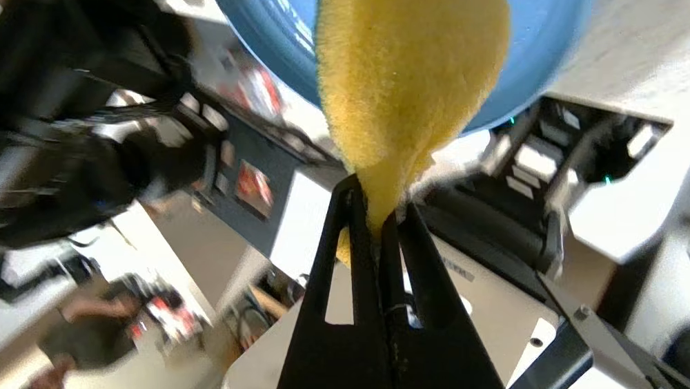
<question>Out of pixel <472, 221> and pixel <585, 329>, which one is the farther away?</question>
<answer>Pixel <472, 221> is further.</answer>
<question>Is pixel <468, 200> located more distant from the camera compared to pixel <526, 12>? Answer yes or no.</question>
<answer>yes</answer>
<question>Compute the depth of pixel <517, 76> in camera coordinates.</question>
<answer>Somewhere near 22.1 cm.</answer>
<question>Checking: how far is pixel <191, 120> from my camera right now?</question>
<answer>Roughly 50.0 cm.</answer>
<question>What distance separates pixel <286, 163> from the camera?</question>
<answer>Estimated at 47.8 cm.</answer>
